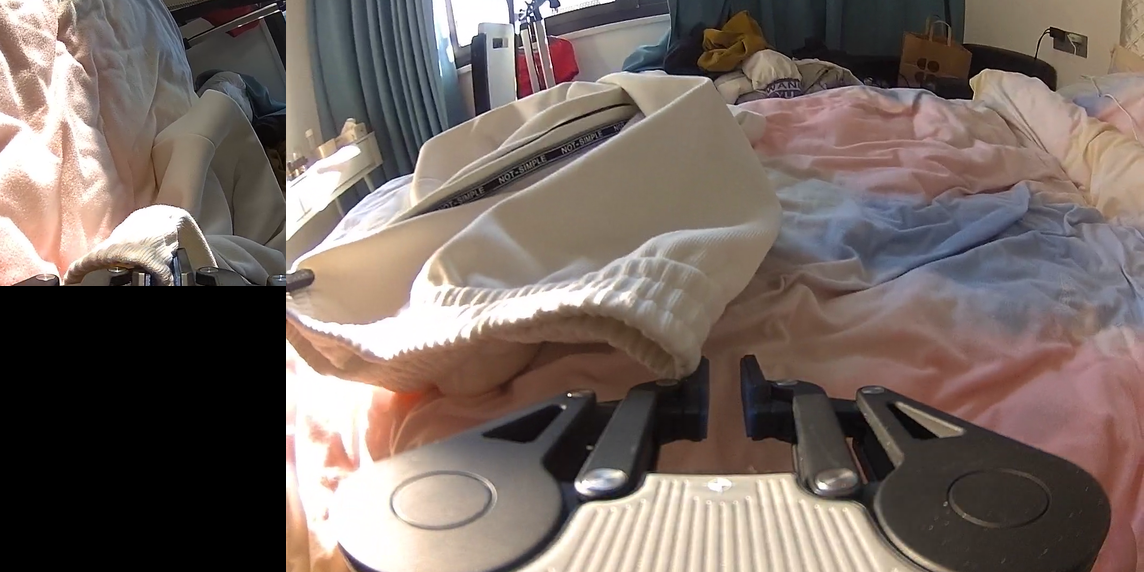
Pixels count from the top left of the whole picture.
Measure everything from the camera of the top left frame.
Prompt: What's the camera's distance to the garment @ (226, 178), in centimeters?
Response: Roughly 41.8 centimeters.

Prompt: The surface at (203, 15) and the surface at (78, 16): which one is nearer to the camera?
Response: The surface at (78, 16).

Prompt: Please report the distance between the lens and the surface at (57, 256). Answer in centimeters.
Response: Roughly 20.2 centimeters.

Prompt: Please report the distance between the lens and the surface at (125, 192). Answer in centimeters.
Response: Roughly 30.9 centimeters.

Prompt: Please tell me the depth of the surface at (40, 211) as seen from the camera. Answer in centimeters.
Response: Roughly 19.4 centimeters.

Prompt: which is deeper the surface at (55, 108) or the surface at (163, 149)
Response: The surface at (163, 149).

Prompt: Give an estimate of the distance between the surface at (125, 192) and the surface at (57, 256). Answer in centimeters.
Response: Roughly 11.8 centimeters.

